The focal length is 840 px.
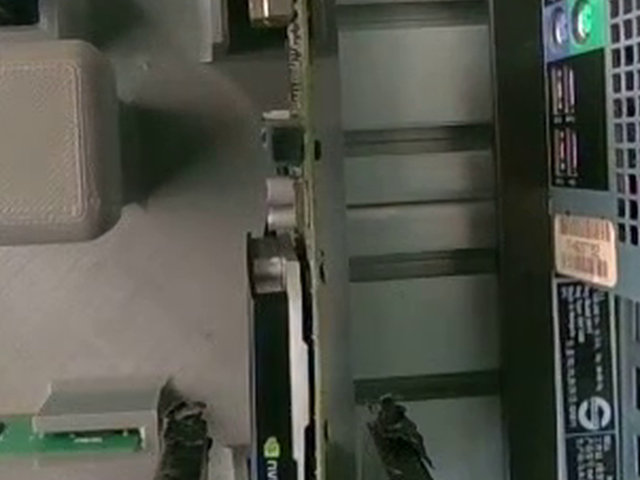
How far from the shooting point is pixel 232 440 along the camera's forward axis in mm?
265

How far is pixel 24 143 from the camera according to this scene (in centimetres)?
11.4

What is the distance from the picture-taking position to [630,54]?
20.7 centimetres

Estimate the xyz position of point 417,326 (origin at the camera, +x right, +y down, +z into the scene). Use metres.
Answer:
(0.031, 0.027, 0.273)

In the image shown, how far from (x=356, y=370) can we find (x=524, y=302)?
0.185 ft

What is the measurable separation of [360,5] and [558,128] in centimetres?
7.1

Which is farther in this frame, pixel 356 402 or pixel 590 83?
pixel 356 402

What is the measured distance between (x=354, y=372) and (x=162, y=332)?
0.062 metres

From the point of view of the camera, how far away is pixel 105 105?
120 mm

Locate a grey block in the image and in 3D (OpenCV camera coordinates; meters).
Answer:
(7, 141), at (-0.044, -0.014, 0.114)

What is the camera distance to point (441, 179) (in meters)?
0.270

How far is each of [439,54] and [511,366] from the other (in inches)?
3.93

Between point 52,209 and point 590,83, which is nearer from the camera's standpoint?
point 52,209

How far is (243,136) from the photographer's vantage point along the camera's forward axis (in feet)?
0.848

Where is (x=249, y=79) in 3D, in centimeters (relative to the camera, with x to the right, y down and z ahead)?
(-2.2, -5.0, 25.7)

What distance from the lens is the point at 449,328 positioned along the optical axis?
0.274m

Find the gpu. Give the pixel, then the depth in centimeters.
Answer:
[292, 204], 18.7 centimeters

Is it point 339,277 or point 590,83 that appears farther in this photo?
point 339,277

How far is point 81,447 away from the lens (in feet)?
0.763
